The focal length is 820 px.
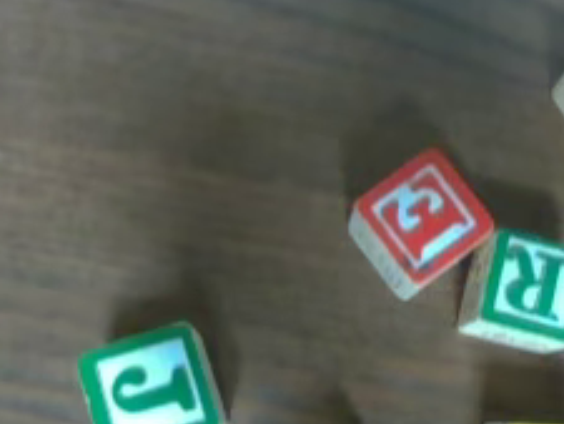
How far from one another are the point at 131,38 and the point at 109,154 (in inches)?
1.53

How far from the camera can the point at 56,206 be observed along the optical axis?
0.261 m

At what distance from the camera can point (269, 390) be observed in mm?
247

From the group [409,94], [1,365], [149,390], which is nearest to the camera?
[149,390]

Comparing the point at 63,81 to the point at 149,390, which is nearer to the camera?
the point at 149,390

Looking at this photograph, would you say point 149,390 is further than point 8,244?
No

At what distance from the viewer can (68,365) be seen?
0.249 m

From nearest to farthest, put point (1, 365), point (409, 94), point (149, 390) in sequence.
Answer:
point (149, 390)
point (1, 365)
point (409, 94)

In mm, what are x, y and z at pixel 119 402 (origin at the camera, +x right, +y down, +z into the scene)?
(-41, 49, 216)

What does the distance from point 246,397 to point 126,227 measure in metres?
0.063

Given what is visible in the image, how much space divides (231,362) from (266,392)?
1.4 cm

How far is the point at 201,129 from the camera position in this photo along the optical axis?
0.267m

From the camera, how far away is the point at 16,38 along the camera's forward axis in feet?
0.900

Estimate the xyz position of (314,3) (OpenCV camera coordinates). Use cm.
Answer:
(1.2, -6.9, 27.8)

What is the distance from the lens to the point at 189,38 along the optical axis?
275 mm

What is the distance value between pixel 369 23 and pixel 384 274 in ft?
0.285

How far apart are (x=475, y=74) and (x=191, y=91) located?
0.306 feet

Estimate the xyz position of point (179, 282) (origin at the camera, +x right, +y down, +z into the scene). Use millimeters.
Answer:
(-30, 22, 255)

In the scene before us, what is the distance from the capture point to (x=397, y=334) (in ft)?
0.822

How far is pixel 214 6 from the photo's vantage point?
0.910 feet

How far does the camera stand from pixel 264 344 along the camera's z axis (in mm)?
250

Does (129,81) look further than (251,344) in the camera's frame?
Yes
